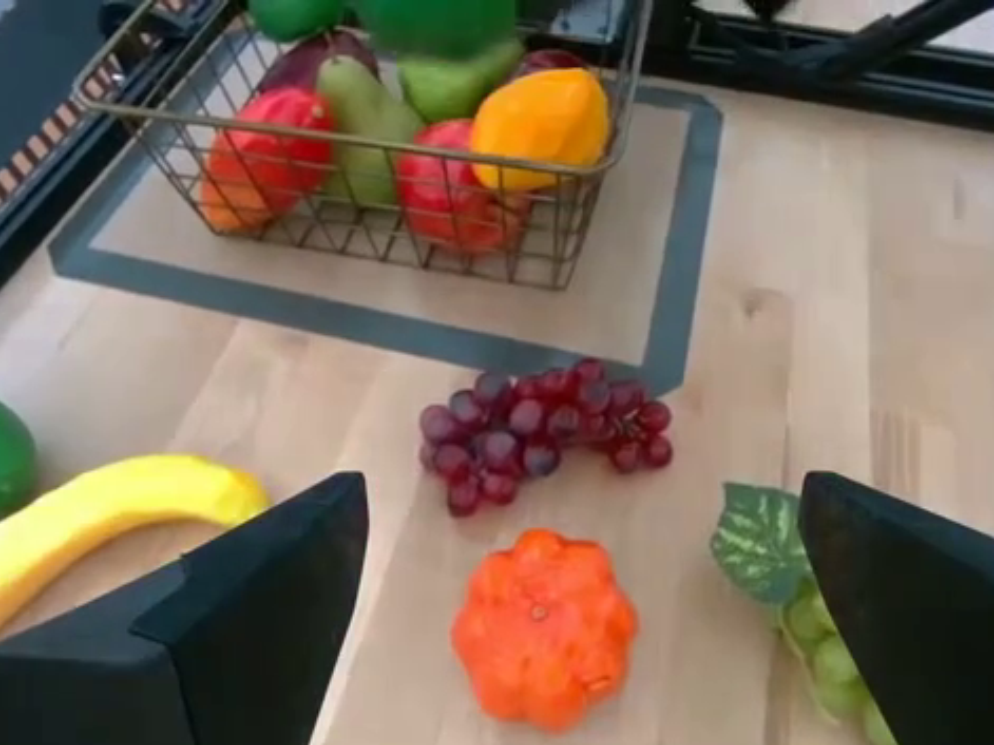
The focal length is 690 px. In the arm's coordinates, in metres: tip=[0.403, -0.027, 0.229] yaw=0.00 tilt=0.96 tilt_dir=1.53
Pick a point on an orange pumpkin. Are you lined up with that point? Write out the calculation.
Orange pumpkin: pixel (545, 625)
Where the gripper would land if lowered vertically: (526, 712)
Gap right in the image: about 0.007 m
Gap up in the image: about 0.029 m
Image right, in the arm's axes = (cos(yaw), sin(yaw)) = (cos(0.00), sin(0.00)) = (1.000, 0.000)
Image up, in the arm's axes = (-sin(yaw), cos(yaw)) = (0.000, 1.000)
Move = gap right * image right + gap up * image up = 0.007 * (1.000, 0.000) + 0.029 * (0.000, 1.000) = (0.007, 0.029) m
New position = tip + move = (0.403, -0.027) + (0.007, 0.029) = (0.410, 0.002) m
Distance to move = sqrt(0.007^2 + 0.029^2) = 0.030 m
Lined up (within 0.02 m)? 0.030 >= 0.02, so no
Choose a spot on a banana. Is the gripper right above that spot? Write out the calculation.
Banana: pixel (165, 486)
Where the gripper would land if lowered vertically: (526, 712)
Gap right in the image: about -0.171 m
Gap up in the image: about 0.101 m
Image right, in the arm's axes = (cos(yaw), sin(yaw)) = (cos(0.00), sin(0.00)) = (1.000, 0.000)
Image up, in the arm's axes = (-sin(yaw), cos(yaw)) = (0.000, 1.000)
Move = gap right * image right + gap up * image up = -0.171 * (1.000, 0.000) + 0.101 * (0.000, 1.000) = (-0.171, 0.101) m
New position = tip + move = (0.403, -0.027) + (-0.171, 0.101) = (0.232, 0.074) m
Distance to move = sqrt((-0.171)^2 + 0.101^2) = 0.199 m
Lined up (within 0.02 m)? 0.199 >= 0.02, so no
